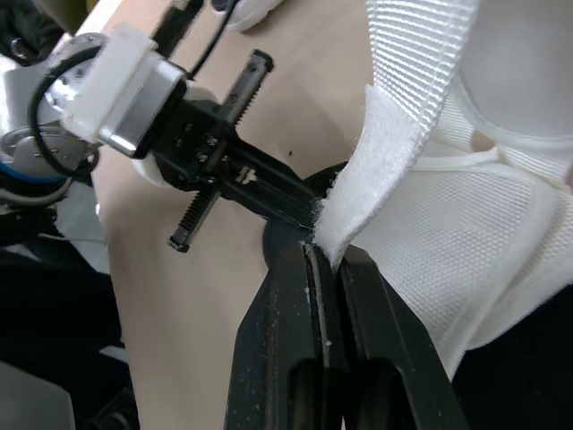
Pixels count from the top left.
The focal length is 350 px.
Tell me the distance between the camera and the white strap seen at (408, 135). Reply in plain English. Roughly 65 millimeters.
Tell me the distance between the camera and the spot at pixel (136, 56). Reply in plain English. Roughly 133 millimeters.
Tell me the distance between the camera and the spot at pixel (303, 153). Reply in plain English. Roughly 235 millimeters.
